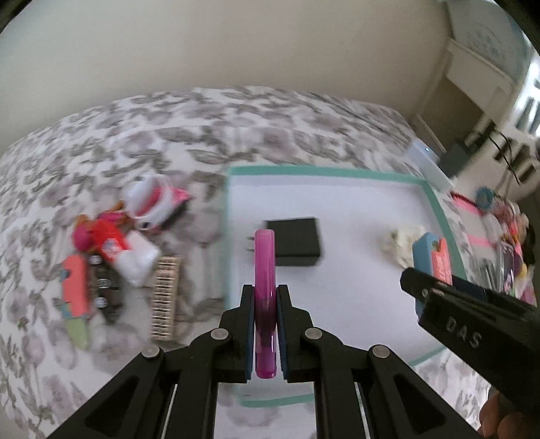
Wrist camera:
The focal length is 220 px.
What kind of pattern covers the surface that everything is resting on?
Blotchy grey and beige floral print
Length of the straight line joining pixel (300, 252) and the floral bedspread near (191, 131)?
9.3 inches
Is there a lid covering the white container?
No, the white container is open at the top.
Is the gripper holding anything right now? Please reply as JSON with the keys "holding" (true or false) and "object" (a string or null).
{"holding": false, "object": null}
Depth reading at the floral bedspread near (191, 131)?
11.6 inches
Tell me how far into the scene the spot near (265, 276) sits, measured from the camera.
4.4 inches
